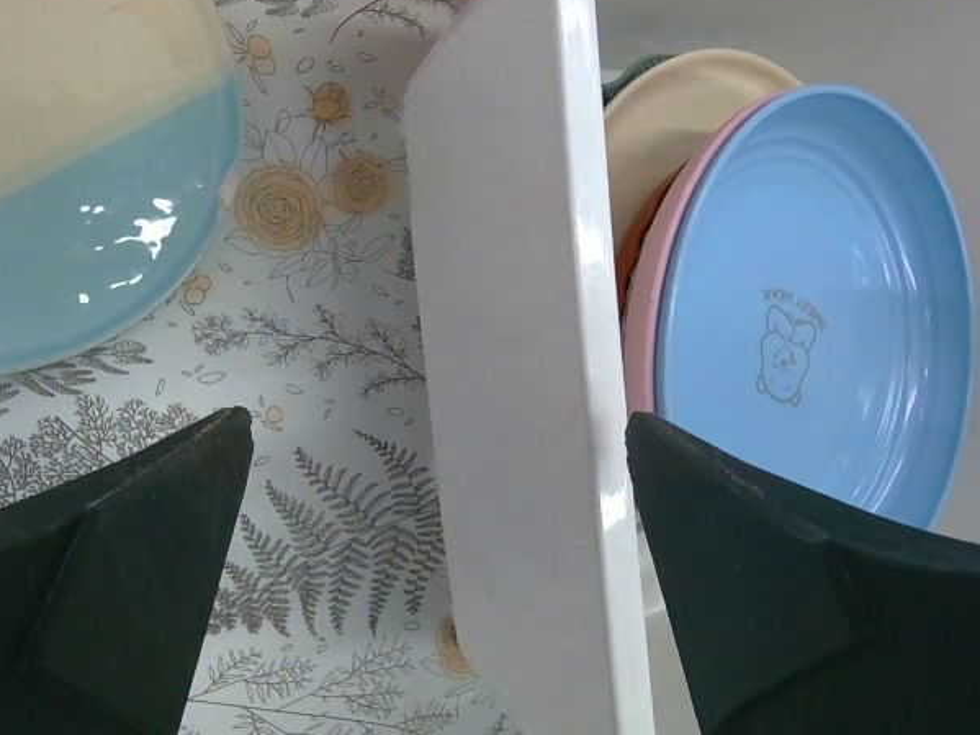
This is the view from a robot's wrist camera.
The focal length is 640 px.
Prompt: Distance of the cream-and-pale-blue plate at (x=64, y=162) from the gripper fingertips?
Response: Distance from the claw tips to the cream-and-pale-blue plate at (x=64, y=162) is estimated at 7.9 inches.

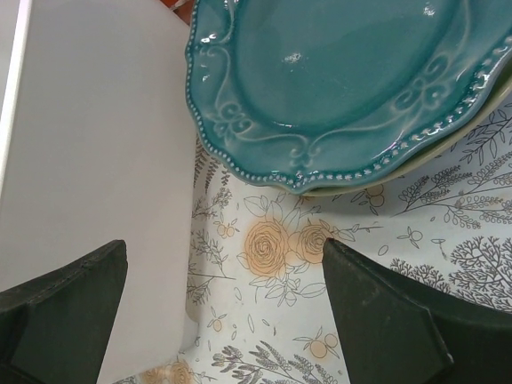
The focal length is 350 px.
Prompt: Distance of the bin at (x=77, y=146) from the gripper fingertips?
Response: Distance from the claw tips to the bin at (x=77, y=146) is estimated at 4.6 inches.

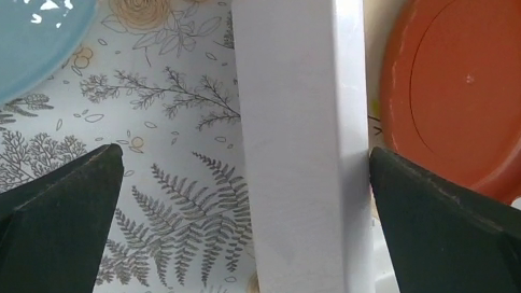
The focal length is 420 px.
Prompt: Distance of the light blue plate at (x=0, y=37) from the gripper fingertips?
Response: Distance from the claw tips to the light blue plate at (x=0, y=37) is estimated at 6.9 inches.

